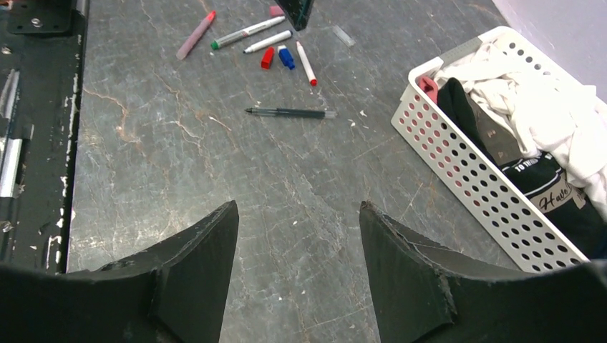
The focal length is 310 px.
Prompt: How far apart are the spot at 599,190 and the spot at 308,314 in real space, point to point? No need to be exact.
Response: Roughly 33 centimetres.

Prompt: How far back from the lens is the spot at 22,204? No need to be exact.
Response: Maybe 31 centimetres.

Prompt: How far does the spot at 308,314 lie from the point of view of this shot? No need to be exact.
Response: Close to 30 centimetres.

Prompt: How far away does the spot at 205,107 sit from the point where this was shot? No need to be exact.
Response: It's about 39 centimetres away.

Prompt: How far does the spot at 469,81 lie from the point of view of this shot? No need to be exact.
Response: Depth: 36 centimetres.

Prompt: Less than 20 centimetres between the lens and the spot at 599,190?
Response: No

